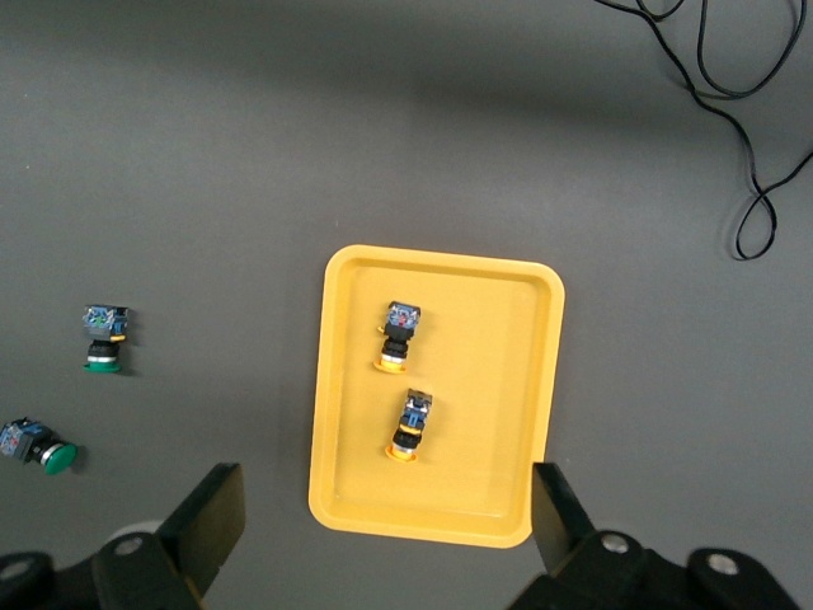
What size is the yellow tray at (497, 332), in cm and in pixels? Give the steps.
Real size ≈ 33.7 cm
Opposite edges: (416, 539), (448, 254)
Size in pixels = √((448 − 416)² + (539 − 254)²) = 287 px
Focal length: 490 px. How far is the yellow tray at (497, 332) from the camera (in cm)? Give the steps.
Depth = focal length × real size / size in pixels = 490 × 33.7 / 287 = 57.5 cm
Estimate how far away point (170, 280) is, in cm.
58.8
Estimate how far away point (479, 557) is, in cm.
60.7
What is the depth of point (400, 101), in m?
0.56
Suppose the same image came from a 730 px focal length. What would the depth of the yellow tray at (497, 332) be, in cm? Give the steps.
Depth = focal length × real size / size in pixels = 730 × 33.7 / 287 = 85.7 cm
